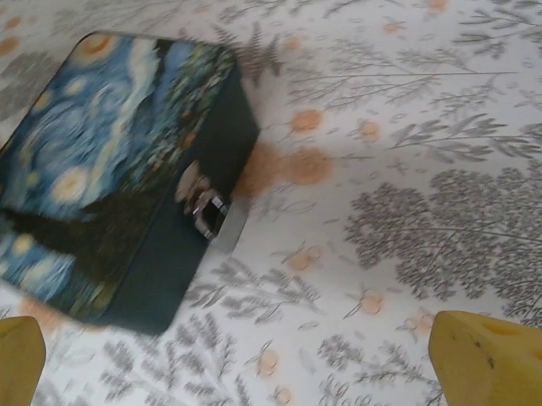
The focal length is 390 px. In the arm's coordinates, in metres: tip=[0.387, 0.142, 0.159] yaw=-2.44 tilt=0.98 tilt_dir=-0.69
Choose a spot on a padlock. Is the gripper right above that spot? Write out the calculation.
Padlock: at (205, 213)
Going straight down, the gripper lands at: (302, 371)
Gap right in the picture ≈ -0.043 m
Gap up in the picture ≈ 0.084 m
Picture right, in the arm's axes = (cos(yaw), sin(yaw)) = (cos(-2.44), sin(-2.44)) = (-0.764, -0.645)
Picture up, in the arm's axes = (-sin(yaw), cos(yaw)) = (0.645, -0.764)
Move = gap right · picture right + gap up · picture up = -0.043 · (-0.764, -0.645) + 0.084 · (0.645, -0.764) = (0.087, -0.036) m
New position = tip + move = (0.387, 0.142) + (0.087, -0.036) = (0.474, 0.106) m
Distance to move = √(0.087² + (-0.036)²) = 0.094 m
Lined up (within 0.02 m)? 0.094 ≥ 0.02, so no
